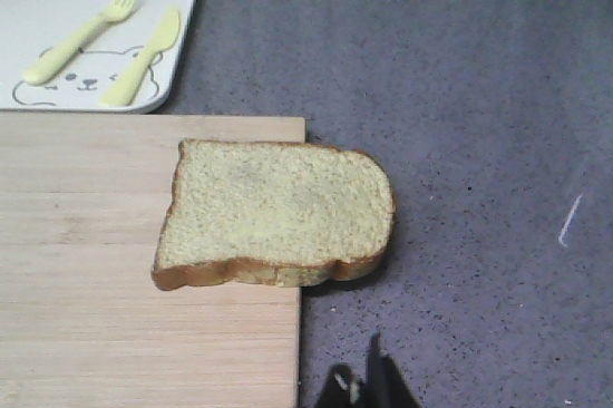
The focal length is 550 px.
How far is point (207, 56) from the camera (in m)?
0.504
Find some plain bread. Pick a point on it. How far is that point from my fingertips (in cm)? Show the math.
Where the fingertips would meet: at (367, 405), depth ≈ 11.7 cm
Plain bread: at (275, 212), depth ≈ 34.1 cm
Ahead = object depth - fingertip depth = 34.1 - 11.7 = 22.4 cm
Right of the fingertips ≈ -5.1 cm
Down from the fingertips ≈ -5.8 cm
Distance = sqrt(ahead^2 + right^2 + down^2) = sqrt(22.4^2 + (-5.1)^2 + (-5.8)^2) = 23.7 cm
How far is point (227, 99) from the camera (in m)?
0.465
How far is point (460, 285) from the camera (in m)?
0.355
